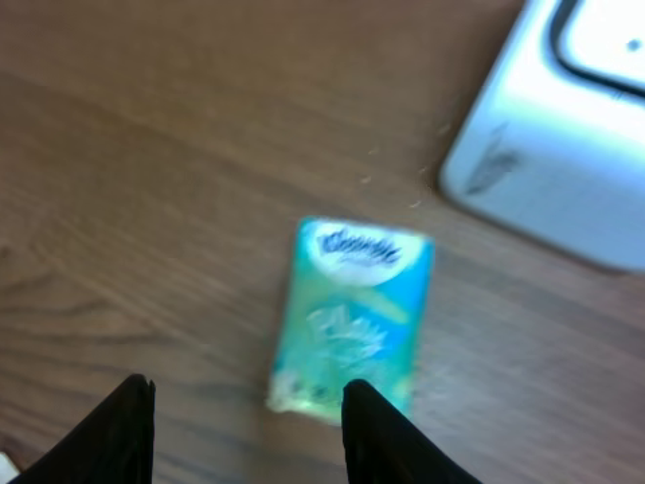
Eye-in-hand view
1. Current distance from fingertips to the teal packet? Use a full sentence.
From the fingertips, the distance to the teal packet comes to 3.6 inches.
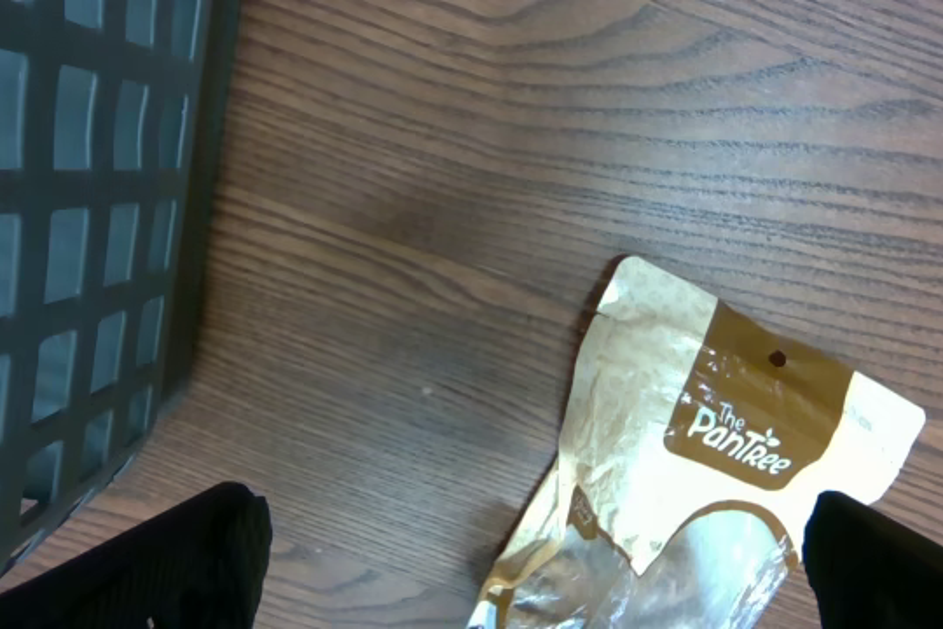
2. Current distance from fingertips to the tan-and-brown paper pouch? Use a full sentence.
From the fingertips, the distance to the tan-and-brown paper pouch comes to 6.0 inches.
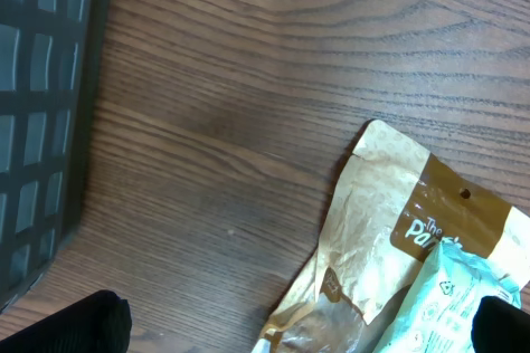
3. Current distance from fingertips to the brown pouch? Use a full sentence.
From the fingertips, the distance to the brown pouch comes to 5.7 inches.
